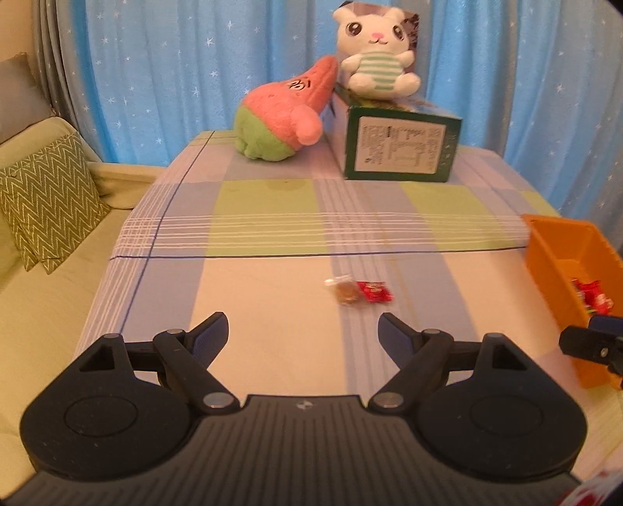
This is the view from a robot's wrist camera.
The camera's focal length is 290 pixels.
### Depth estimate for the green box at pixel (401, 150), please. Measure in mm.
441 millimetres

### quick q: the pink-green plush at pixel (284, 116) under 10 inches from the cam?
No

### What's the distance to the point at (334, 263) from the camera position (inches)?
13.0 inches

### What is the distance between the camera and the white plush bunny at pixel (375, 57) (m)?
0.377 metres

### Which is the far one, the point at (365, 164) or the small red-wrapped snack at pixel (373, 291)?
The point at (365, 164)

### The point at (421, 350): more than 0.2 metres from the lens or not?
No

